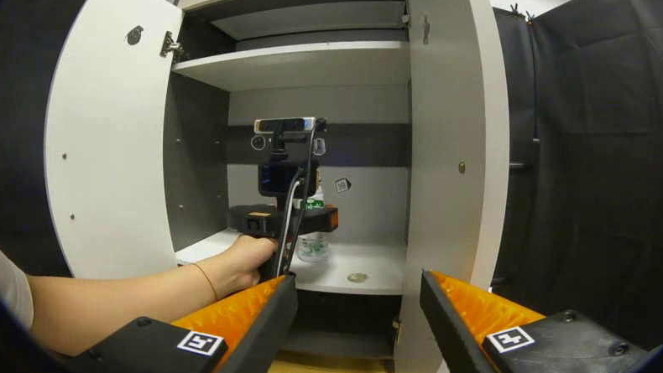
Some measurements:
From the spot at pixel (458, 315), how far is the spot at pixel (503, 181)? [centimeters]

8.7 centimetres.

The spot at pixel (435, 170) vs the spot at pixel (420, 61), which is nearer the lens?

The spot at pixel (435, 170).

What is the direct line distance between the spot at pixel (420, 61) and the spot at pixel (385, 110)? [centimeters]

36.1 centimetres.

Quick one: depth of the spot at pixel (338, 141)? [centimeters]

68.9 centimetres.

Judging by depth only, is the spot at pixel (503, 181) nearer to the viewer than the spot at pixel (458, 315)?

No.

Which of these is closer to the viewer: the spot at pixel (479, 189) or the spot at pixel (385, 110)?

The spot at pixel (479, 189).

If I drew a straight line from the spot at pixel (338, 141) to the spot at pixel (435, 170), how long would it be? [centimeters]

46.2 centimetres.

